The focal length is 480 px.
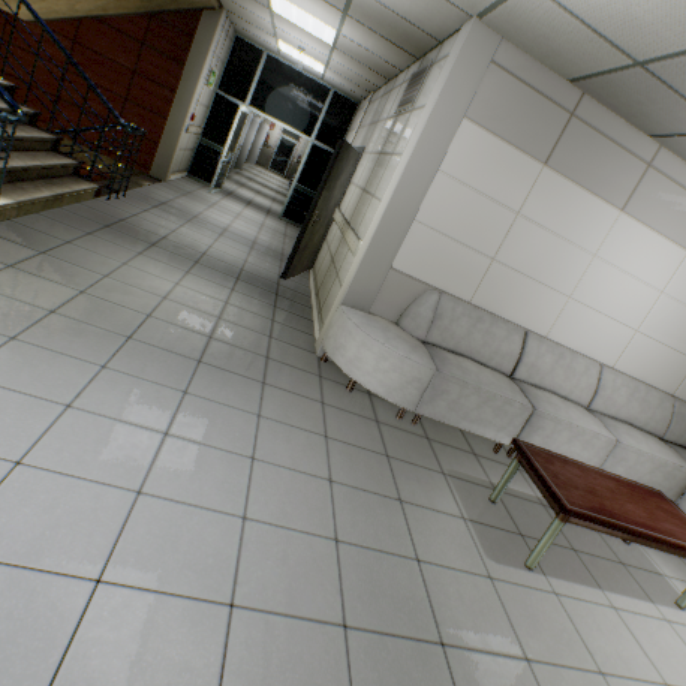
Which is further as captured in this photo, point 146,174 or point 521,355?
point 146,174

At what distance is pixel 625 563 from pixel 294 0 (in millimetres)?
7121

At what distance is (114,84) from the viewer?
9113 millimetres

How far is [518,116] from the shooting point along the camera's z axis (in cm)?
418

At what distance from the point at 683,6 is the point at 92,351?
4017 millimetres

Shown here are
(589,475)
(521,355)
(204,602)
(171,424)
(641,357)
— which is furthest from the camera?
(641,357)

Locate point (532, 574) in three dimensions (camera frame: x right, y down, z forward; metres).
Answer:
(1.23, 1.49, 3.00)

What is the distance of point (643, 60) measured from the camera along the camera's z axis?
10.2 ft

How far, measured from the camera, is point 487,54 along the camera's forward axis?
13.0ft

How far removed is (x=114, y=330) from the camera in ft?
12.0

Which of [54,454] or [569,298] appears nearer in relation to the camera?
[54,454]

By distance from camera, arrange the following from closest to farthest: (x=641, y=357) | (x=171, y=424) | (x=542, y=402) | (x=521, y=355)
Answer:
1. (x=171, y=424)
2. (x=542, y=402)
3. (x=521, y=355)
4. (x=641, y=357)

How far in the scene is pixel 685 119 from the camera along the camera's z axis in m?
3.57

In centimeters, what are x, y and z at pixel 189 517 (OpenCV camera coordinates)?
(-70, 81, 234)

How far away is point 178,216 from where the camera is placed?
7.67m

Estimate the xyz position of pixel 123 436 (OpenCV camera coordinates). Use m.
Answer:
(-1.13, 0.49, 2.66)

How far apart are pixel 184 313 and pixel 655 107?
4.36 meters

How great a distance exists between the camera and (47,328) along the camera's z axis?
3.31 meters

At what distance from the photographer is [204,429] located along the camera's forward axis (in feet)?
9.86

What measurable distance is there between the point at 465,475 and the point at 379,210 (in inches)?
99.8

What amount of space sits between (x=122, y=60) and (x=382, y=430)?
875cm

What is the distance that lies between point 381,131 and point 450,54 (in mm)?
2468
